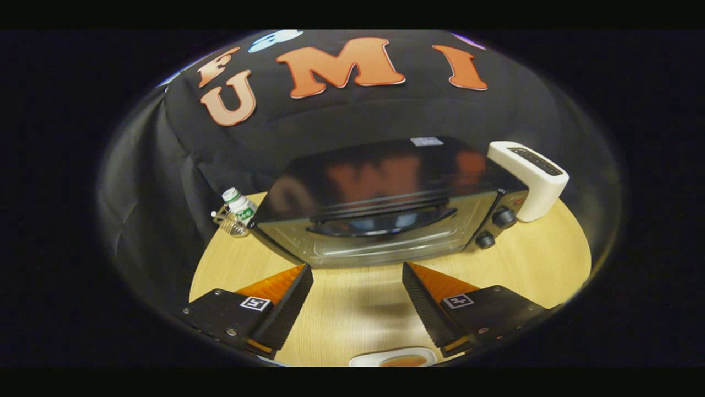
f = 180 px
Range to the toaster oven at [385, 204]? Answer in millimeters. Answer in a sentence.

Measured from the camera, the toaster oven at [385, 204] is 180 millimeters away.

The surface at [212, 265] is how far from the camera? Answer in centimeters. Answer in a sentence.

The estimated depth of the surface at [212, 265] from the camera is 37.6 centimeters.

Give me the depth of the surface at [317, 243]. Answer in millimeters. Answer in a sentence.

The range from the camera to the surface at [317, 243] is 240 millimeters.

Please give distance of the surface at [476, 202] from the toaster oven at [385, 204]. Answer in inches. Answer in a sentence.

The surface at [476, 202] and the toaster oven at [385, 204] sit about 4.2 inches from each other.

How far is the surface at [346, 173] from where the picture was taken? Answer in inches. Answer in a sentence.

The camera sees the surface at [346, 173] at a depth of 9.6 inches.

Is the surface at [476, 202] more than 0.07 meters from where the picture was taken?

yes

